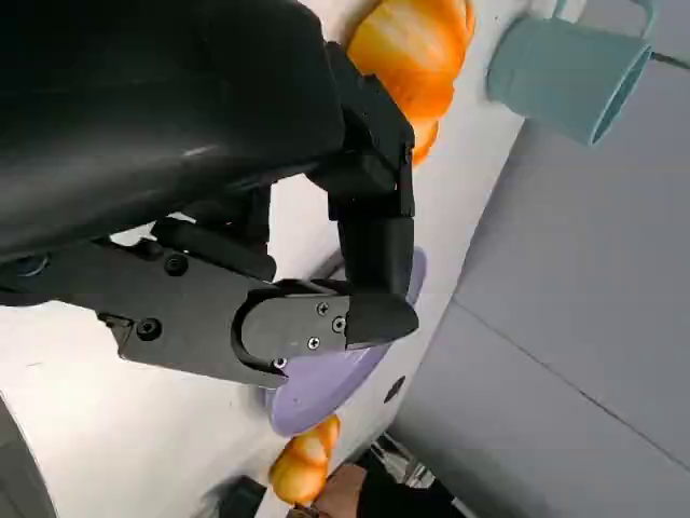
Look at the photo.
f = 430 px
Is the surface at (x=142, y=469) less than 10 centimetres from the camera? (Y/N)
N
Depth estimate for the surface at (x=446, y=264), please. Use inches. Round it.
20 inches
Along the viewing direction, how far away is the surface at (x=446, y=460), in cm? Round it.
71 centimetres
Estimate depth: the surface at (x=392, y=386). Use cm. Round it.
63 centimetres
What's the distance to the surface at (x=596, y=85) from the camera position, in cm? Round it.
27 centimetres
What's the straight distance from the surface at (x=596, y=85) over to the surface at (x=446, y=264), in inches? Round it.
11 inches
